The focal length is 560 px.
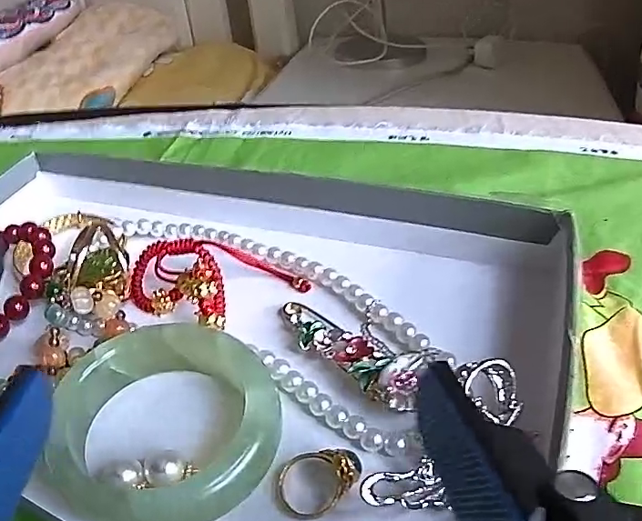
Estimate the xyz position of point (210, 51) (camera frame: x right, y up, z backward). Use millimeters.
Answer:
(-189, 373, -933)

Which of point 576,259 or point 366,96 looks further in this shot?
point 366,96

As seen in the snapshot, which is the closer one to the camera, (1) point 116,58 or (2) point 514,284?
(2) point 514,284

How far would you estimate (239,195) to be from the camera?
0.853 ft

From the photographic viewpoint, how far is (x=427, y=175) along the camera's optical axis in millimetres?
293

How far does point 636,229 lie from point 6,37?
0.925m

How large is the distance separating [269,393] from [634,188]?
0.734 feet

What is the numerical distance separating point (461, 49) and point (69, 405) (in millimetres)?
845

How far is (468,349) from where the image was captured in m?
0.195

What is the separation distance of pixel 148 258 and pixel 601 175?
0.779 ft

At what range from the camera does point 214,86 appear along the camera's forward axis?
83.9cm

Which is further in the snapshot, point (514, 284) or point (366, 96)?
point (366, 96)

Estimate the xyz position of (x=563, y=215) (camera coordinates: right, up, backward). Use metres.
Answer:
(0.095, 0.016, -0.203)

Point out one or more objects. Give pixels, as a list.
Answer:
- gold ring (313, 480)
- pale green jade bangle (157, 431)
- silver chain (491, 392)
- long white pearl necklace (322, 400)

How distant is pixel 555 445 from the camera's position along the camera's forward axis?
13.4 centimetres

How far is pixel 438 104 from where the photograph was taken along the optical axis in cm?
70.0

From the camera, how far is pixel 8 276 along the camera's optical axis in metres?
0.248

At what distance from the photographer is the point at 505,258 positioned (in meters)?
0.222
